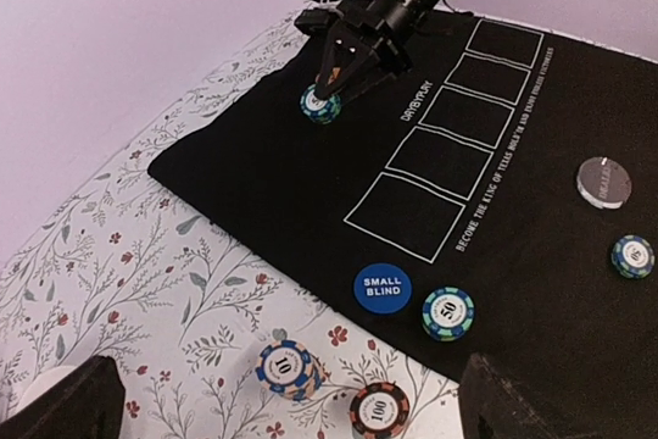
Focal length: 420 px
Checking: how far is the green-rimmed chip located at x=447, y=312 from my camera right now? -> Estimated at 28.7 centimeters.
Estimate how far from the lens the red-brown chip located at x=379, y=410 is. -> The camera is 24.3 centimeters from the red-brown chip located at x=379, y=410.
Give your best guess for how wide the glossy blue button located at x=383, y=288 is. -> roughly 4.9 centimeters
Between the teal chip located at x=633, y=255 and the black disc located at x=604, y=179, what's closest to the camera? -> Closer: the teal chip
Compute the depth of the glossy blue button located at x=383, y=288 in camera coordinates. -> I'd say 33.1 centimeters.
